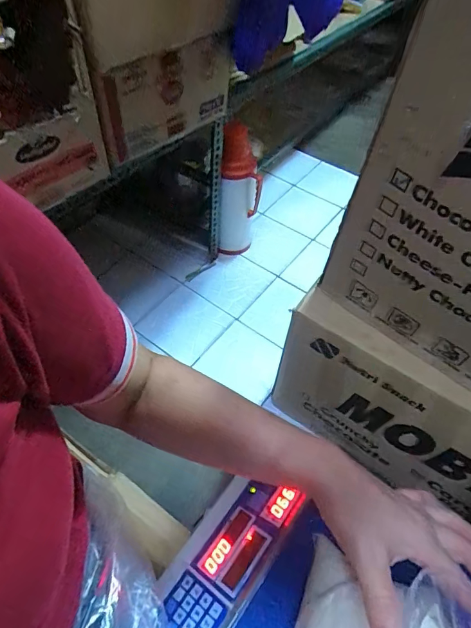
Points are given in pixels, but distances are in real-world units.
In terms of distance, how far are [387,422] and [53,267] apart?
618 mm

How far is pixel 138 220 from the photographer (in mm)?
1336

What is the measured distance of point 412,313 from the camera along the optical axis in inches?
22.56

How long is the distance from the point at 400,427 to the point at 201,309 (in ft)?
2.083

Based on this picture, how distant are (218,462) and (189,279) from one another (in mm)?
879

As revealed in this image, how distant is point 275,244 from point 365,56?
54.2 cm

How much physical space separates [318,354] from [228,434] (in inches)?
15.39

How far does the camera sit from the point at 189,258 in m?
1.238

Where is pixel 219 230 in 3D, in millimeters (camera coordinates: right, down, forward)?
(-47, -239, 1146)

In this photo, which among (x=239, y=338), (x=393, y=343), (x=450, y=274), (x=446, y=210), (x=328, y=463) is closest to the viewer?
(x=328, y=463)

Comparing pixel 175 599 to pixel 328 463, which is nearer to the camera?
pixel 328 463

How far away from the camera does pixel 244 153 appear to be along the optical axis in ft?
3.364

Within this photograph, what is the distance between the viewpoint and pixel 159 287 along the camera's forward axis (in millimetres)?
1204

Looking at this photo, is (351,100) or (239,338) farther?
(351,100)

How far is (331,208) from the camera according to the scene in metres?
1.406

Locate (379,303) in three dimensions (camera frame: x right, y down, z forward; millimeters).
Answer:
(218, -16, 606)

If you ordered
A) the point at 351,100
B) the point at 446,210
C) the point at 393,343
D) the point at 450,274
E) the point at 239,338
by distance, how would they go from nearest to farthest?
1. the point at 446,210
2. the point at 450,274
3. the point at 393,343
4. the point at 239,338
5. the point at 351,100

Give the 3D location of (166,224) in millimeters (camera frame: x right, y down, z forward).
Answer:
(-223, -290, 1300)

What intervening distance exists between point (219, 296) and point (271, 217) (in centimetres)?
36.1

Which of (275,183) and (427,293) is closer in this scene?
(427,293)

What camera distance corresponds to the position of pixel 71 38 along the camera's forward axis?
20.21 inches

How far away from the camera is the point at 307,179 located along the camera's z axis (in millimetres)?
1448

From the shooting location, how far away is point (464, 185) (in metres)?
0.400
